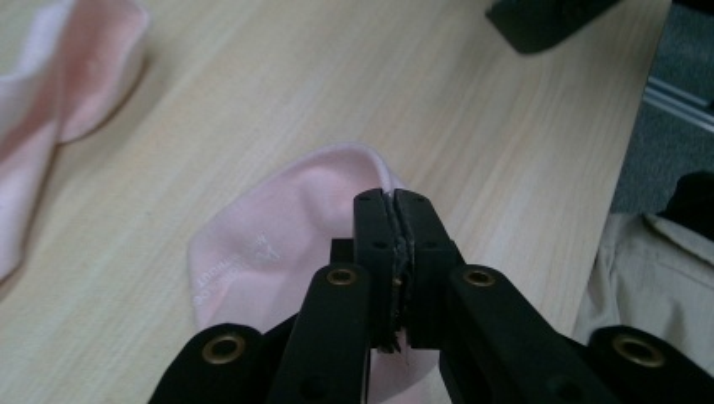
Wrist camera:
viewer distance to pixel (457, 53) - 18.2 cm
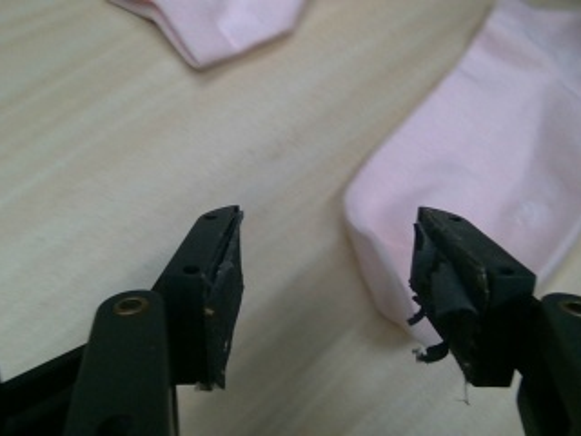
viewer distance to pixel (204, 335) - 7.2 cm
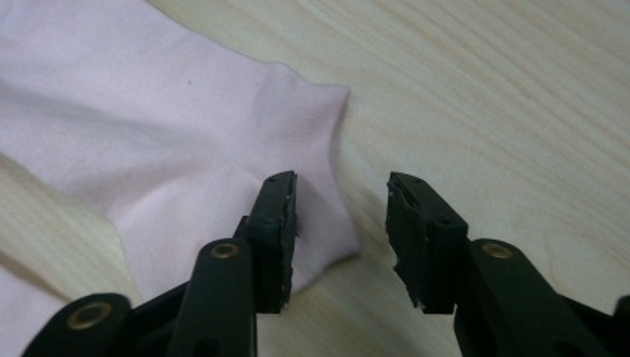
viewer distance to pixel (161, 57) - 12.4 cm
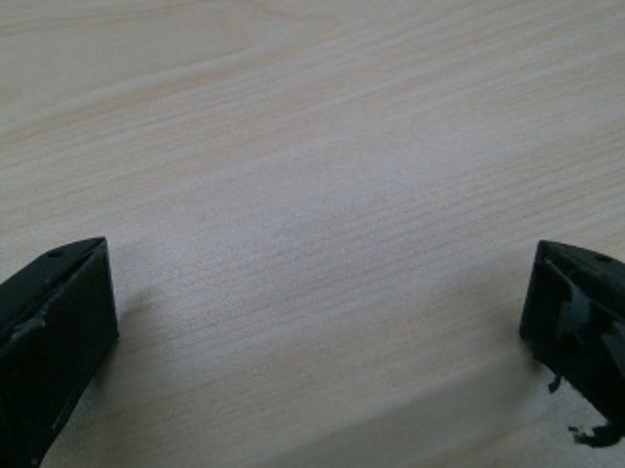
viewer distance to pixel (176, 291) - 10.2 cm
